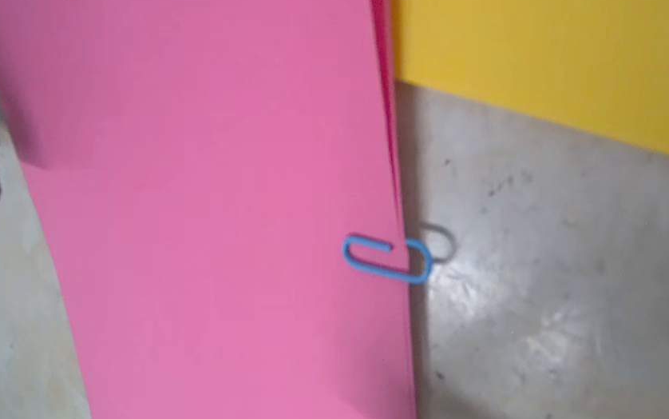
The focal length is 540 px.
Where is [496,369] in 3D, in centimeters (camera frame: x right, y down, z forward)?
(2.8, 2.5, 8.8)

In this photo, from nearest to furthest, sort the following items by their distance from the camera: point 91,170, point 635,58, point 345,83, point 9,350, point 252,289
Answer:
point 635,58 < point 345,83 < point 252,289 < point 91,170 < point 9,350

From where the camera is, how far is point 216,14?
110 millimetres

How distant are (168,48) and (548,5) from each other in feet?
0.273

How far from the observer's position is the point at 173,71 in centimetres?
12.3

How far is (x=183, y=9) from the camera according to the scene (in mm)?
116

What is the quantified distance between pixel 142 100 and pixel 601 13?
0.104 metres

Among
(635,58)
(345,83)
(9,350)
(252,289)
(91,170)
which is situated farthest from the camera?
(9,350)

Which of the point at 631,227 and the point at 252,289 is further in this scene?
the point at 252,289

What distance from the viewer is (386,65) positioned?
87 millimetres

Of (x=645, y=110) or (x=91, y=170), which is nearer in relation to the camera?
(x=645, y=110)

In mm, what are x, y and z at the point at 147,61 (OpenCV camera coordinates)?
(-41, -31, 128)

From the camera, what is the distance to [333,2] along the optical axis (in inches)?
3.56

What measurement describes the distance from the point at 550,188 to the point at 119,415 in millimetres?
171

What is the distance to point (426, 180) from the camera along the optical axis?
8.8 cm

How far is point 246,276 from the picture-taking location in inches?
4.96

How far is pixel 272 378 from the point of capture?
13.0 cm

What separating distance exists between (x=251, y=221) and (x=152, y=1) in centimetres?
4.8

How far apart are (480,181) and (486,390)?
3.5cm

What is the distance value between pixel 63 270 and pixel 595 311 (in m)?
0.172

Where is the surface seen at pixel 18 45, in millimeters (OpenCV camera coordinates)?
(-88, -43, 168)

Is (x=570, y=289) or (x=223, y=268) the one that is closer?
(x=570, y=289)

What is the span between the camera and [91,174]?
0.160 m
